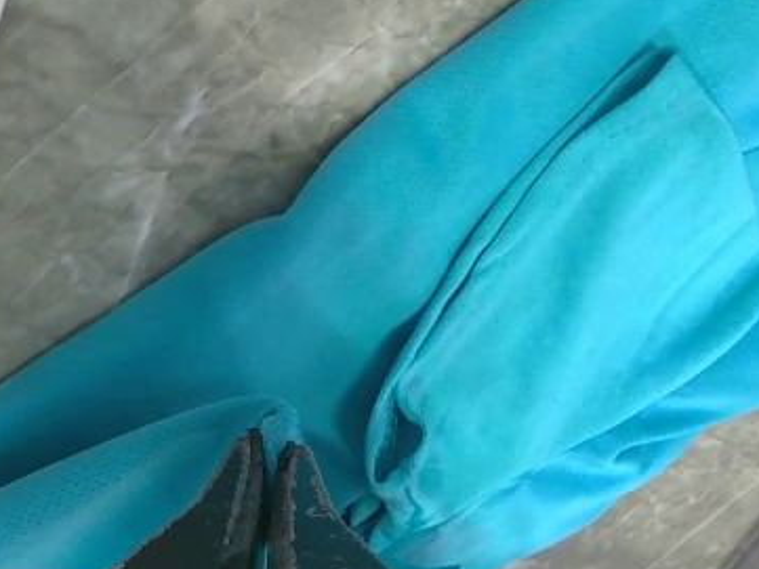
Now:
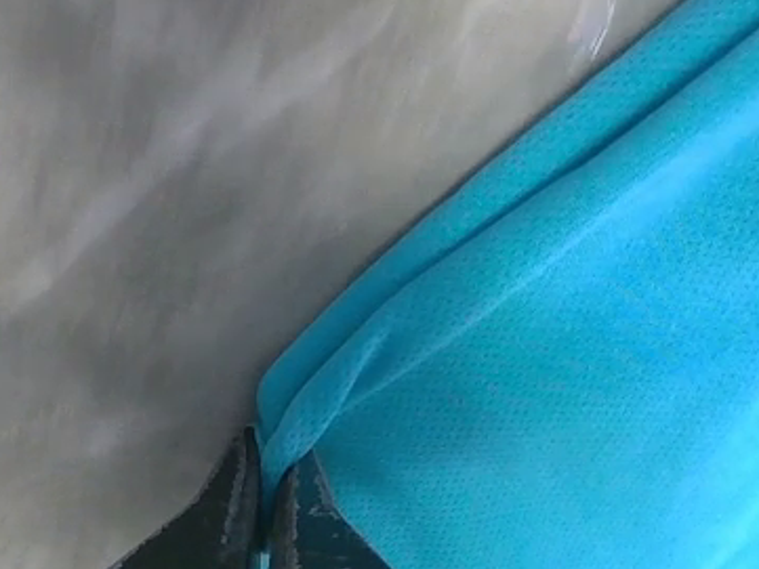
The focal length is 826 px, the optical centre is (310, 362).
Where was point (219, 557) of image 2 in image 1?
on the gripper
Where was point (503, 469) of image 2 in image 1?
out of view
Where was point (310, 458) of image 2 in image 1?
on the gripper
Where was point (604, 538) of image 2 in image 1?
out of view
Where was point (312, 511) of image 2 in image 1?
on the gripper
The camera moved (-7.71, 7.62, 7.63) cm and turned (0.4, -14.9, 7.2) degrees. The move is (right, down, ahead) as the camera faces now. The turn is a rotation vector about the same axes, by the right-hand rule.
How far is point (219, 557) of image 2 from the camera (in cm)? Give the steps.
Match in image 1: it moves with the camera, so can't triangulate
Depth ≈ 9.1 cm
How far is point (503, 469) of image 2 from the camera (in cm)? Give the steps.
Match in image 1: out of view, so can't triangulate
Depth ≈ 16.6 cm
